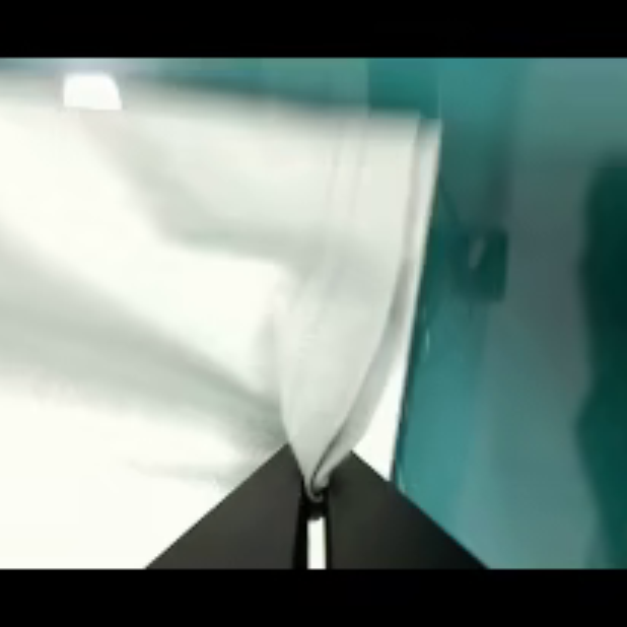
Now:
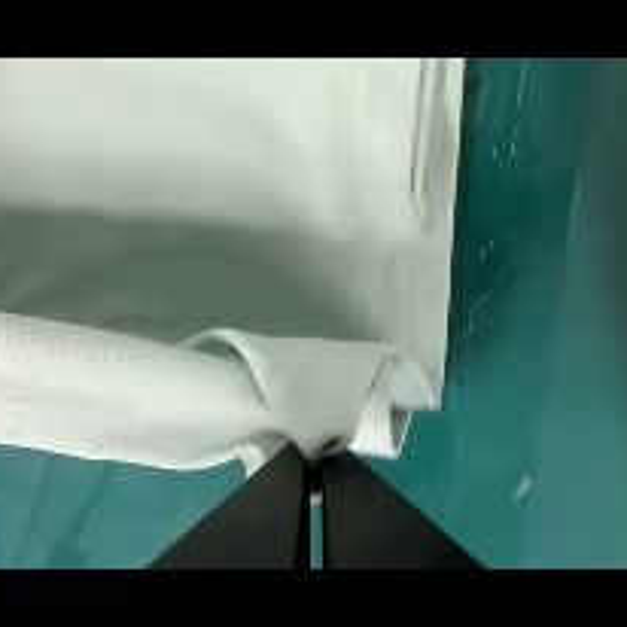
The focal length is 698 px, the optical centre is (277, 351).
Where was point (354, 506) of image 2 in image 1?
on the gripper
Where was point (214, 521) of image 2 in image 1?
on the gripper
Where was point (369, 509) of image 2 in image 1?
on the gripper
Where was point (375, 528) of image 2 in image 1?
on the gripper
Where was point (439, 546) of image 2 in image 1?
on the gripper
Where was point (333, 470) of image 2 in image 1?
on the gripper
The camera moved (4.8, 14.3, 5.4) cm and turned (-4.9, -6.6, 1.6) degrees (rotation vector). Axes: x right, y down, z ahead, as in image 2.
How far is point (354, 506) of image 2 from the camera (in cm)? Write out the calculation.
Same point in image 1: it moves with the camera, so can't triangulate
Depth ≈ 12.8 cm
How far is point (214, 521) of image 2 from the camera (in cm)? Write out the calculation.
Same point in image 1: it moves with the camera, so can't triangulate
Depth ≈ 11.8 cm
